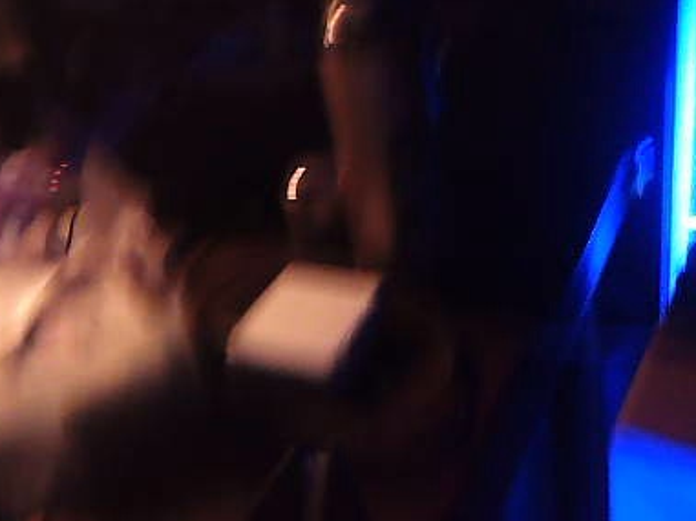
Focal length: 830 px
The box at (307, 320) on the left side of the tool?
yes
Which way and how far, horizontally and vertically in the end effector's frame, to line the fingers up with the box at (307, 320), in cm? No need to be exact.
The gripper should go 5 centimetres to the left and 30 centimetres down.
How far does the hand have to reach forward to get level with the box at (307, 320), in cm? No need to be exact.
About 33 centimetres along the axis.
